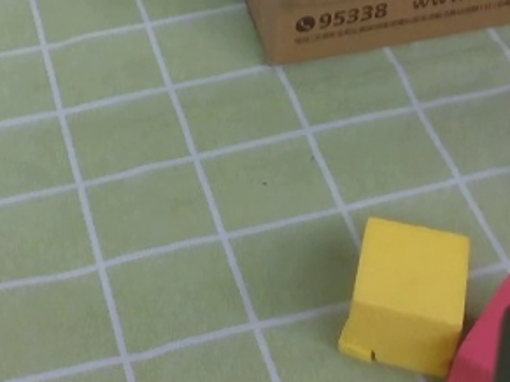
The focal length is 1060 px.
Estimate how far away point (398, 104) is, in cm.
47.1
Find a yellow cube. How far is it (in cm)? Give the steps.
Location: (409, 288)
Edge pixels: (394, 364), (424, 227)
Size in the image = √((424 - 394)² + (364 - 227)²) = 140 px
Actual size ≈ 5.0 cm
Distance = focal length · actual size / size in the image = 1060 · 5.0 / 140 = 37.9 cm
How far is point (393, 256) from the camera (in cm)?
37.5
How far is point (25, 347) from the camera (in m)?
0.396
